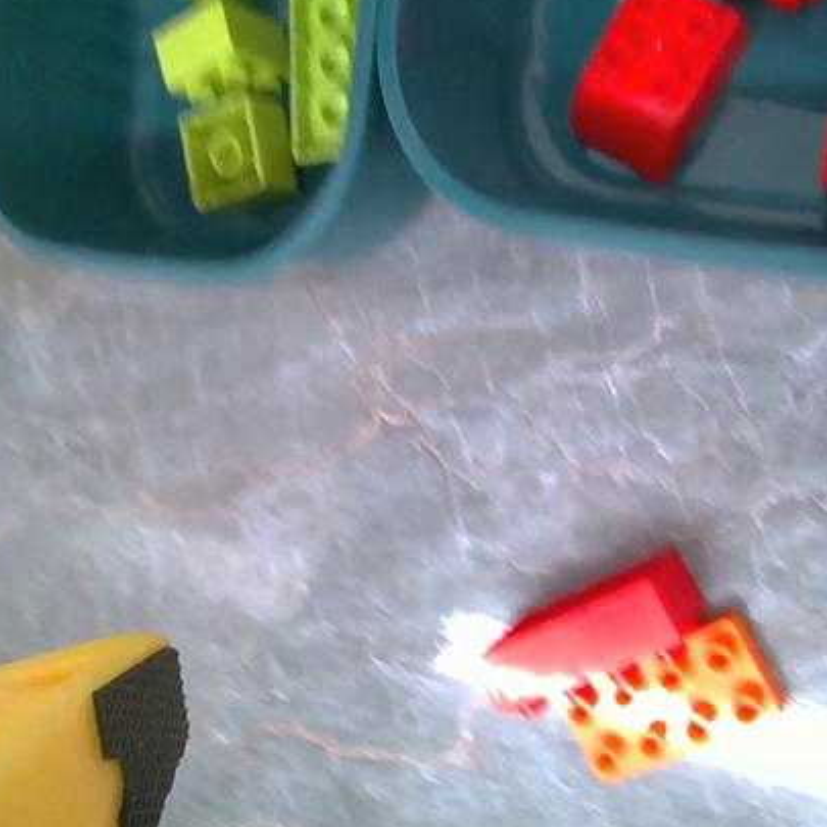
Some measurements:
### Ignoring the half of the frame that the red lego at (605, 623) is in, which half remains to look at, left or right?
Left.

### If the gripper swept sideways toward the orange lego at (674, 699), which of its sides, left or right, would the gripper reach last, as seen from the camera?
Right.

